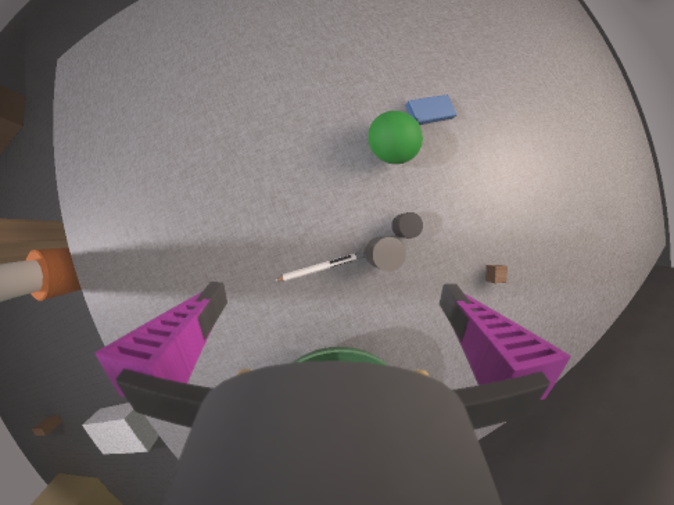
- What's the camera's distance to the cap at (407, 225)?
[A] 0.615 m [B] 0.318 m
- B
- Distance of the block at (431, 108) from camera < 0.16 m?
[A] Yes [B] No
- B
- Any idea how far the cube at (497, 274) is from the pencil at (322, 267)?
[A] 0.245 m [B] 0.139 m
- A
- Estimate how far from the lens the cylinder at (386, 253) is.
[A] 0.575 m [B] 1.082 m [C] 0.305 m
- C
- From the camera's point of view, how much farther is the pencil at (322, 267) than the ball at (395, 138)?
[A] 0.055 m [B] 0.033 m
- A
